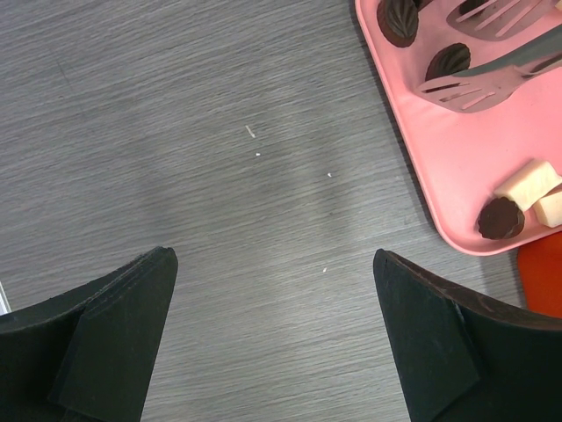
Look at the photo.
> Need the left-right offset of the round dark chocolate at (x=397, y=15) wrt the fingertips. Give it in mm.
81 millimetres right
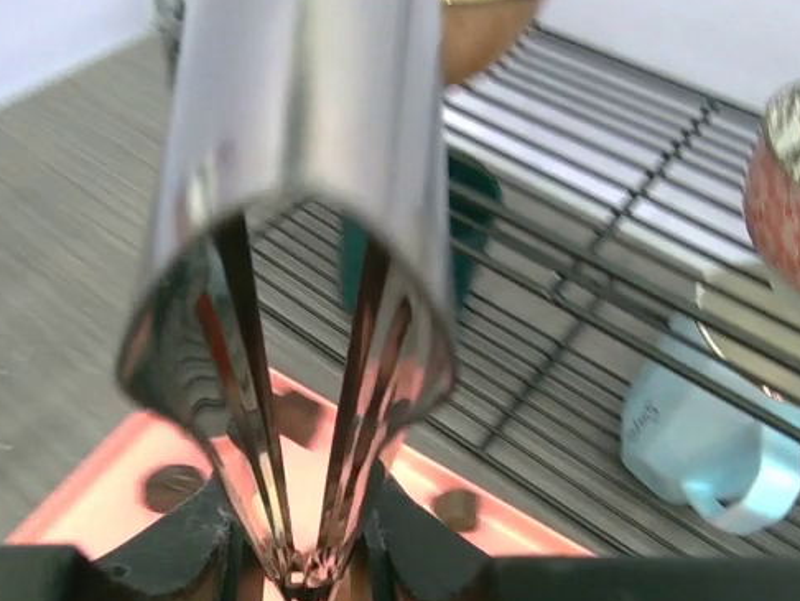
> Need the left-right offset of the tan bowl at (x=484, y=23) wrt the fingertips. Give it in mm.
69 millimetres right
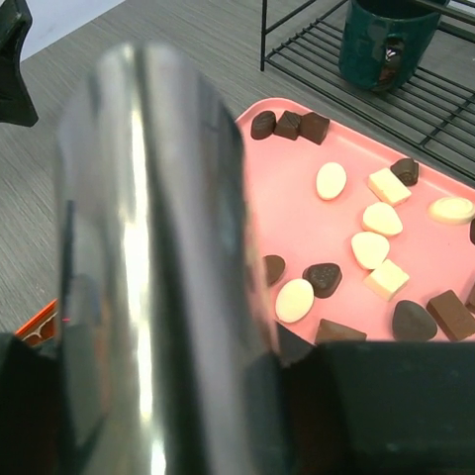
> Need the left-right offset of the green mug at (x=388, y=34) wrt the fingertips. Give it in mm.
187 millimetres right
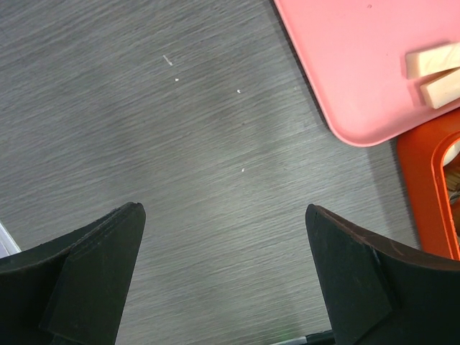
> Need the left-right offset of the tray at (x=352, y=43) wrt the fingertips. Give it in mm.
104 millimetres right
